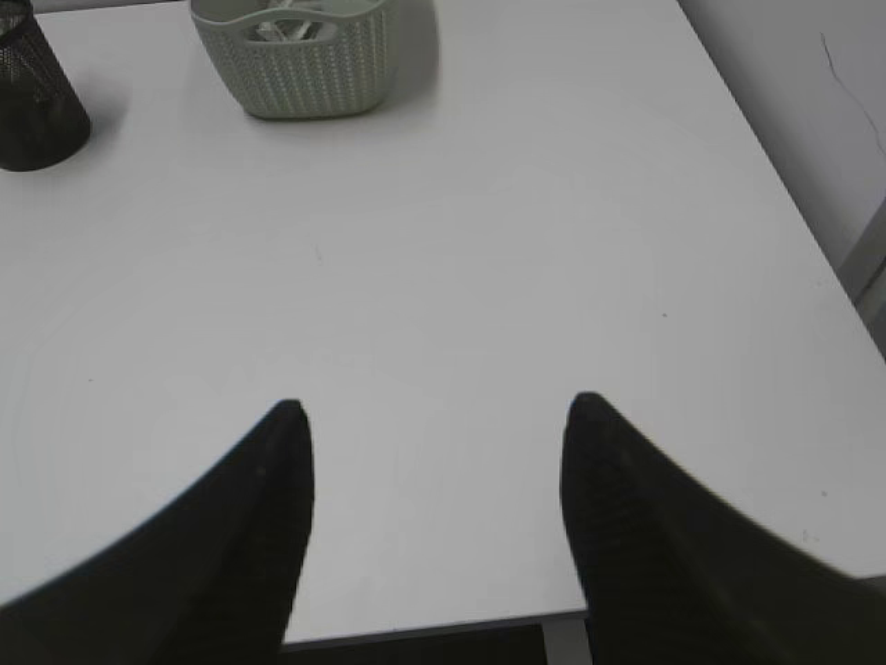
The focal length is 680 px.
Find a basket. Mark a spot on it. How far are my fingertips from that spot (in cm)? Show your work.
Where the fingertips would meet: at (439, 449), depth: about 12.1 cm
Basket: at (334, 72), depth: about 49.1 cm
Ahead = object depth - fingertip depth = 49.1 - 12.1 = 37.0 cm
Right of the fingertips: about -7.9 cm
Down from the fingertips: about -19.4 cm
Total distance = sqrt(ahead^2 + right^2 + down^2) = sqrt(37.0^2 + (-7.9)^2 + (-19.4)^2) = 42.5 cm
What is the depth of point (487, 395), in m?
0.38
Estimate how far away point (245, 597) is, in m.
0.08
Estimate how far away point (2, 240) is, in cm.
46.8
